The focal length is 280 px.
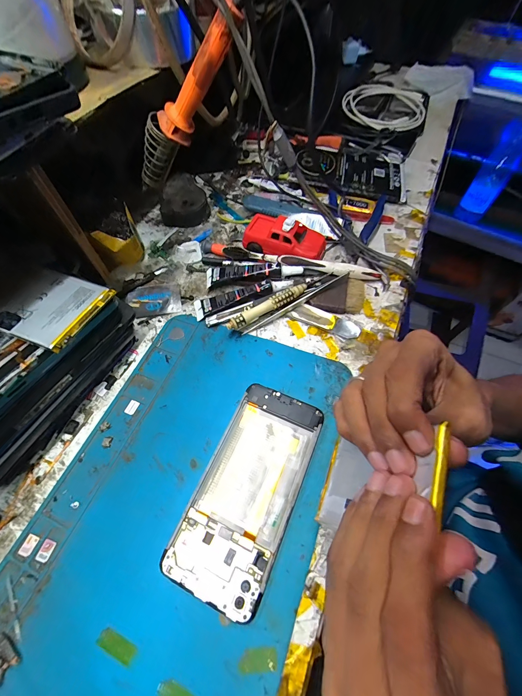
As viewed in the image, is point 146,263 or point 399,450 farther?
point 146,263

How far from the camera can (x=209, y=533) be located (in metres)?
0.20

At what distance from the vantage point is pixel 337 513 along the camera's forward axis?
16.4 centimetres

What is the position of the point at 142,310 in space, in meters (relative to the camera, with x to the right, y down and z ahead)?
(-0.130, -0.041, 0.309)

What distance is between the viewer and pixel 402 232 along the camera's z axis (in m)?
0.37

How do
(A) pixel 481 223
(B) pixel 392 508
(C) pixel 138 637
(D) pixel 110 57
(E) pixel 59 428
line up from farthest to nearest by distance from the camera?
(A) pixel 481 223, (D) pixel 110 57, (E) pixel 59 428, (C) pixel 138 637, (B) pixel 392 508

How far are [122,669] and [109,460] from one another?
126 millimetres

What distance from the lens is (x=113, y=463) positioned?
0.23 meters

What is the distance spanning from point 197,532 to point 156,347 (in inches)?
6.58

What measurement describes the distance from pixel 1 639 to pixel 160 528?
0.349 feet

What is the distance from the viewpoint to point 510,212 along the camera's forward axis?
0.91 m

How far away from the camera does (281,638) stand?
0.574ft

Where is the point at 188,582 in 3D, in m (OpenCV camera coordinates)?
(-0.047, 0.154, 0.185)

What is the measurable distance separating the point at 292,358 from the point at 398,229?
24.5cm

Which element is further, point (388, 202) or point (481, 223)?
point (481, 223)

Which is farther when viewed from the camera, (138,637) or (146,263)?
(146,263)

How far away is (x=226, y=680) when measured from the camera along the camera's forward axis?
168mm

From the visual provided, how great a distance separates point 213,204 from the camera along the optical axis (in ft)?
1.34

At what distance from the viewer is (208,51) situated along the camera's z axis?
226 millimetres

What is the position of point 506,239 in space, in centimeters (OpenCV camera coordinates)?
(76.1, -33.7, 87.6)

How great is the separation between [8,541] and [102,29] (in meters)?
0.46

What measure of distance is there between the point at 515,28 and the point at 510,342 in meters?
1.06

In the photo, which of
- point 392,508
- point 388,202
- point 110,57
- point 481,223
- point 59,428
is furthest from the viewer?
point 481,223
